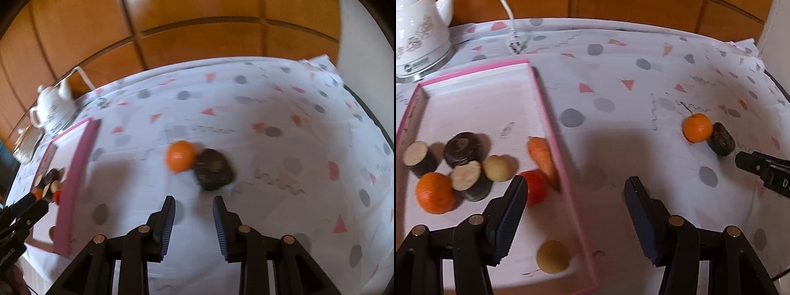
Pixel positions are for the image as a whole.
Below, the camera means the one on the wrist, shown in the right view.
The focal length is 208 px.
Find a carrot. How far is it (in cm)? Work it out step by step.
Location: (543, 156)
Edges: (533, 136), (553, 186)
Size in the image = √((553 − 533)² + (186 − 136)²) = 54 px
Physical size ≈ 5.3 cm
Depth = focal length × physical size ÷ size in the image = 208 × 5.3 ÷ 54 = 20.4 cm
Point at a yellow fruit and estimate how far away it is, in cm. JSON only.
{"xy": [552, 256], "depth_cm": 13.6}
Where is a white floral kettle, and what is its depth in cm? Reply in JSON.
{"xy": [412, 38], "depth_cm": 26.4}
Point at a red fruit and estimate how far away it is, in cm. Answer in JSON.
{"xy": [536, 185], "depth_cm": 16.7}
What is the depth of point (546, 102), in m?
0.274
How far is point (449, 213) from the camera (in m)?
0.158
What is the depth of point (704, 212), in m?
0.175
